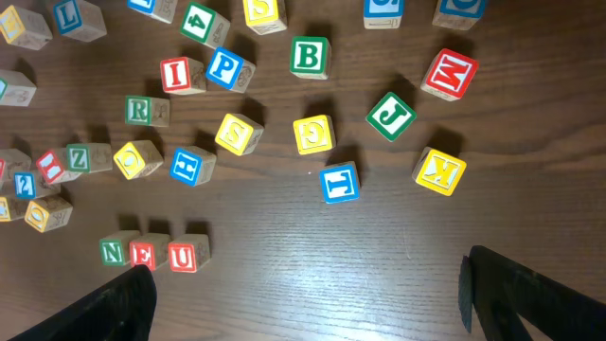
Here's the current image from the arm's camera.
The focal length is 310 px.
Which sits nearest the claw tips: the wooden cube seen at 137,159 or the yellow-faced cube seen at 440,169?

Go with the yellow-faced cube.

What's the remaining forward stroke to the block seen at 239,135? Round it.

About 20cm.

How far do the fingertips need to slide left or right to match up with the block seen at 239,135? Round it.

Maybe 6cm left.

